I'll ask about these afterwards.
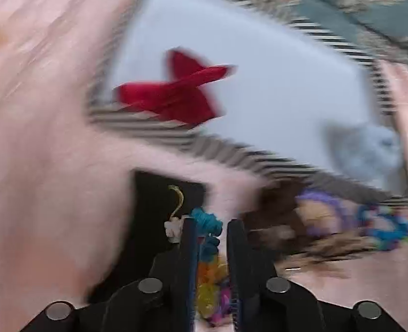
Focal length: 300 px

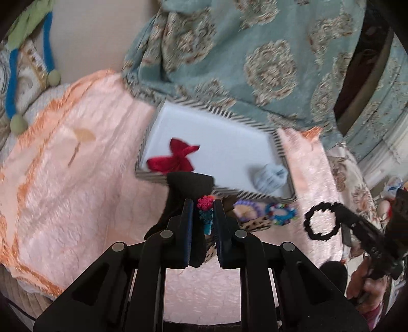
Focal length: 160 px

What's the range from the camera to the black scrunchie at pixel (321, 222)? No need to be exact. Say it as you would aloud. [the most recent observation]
Thirteen inches

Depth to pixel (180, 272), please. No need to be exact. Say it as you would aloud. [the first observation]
Three inches

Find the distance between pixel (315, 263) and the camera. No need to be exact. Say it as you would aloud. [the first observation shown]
Nine inches

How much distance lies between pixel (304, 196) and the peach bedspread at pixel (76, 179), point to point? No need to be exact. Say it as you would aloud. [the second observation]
Twenty-one inches

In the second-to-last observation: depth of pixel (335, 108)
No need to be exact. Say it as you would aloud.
Thirteen inches

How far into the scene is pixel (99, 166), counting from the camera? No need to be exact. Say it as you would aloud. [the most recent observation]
Nine inches

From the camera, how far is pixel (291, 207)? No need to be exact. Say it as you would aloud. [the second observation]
Twelve inches

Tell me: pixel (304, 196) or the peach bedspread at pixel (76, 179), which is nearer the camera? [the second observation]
The peach bedspread at pixel (76, 179)

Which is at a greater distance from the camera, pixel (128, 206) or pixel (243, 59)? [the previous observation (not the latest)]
Pixel (243, 59)

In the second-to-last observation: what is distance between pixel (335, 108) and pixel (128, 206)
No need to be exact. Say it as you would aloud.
Ten inches

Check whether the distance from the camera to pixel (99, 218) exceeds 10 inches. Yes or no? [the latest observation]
No

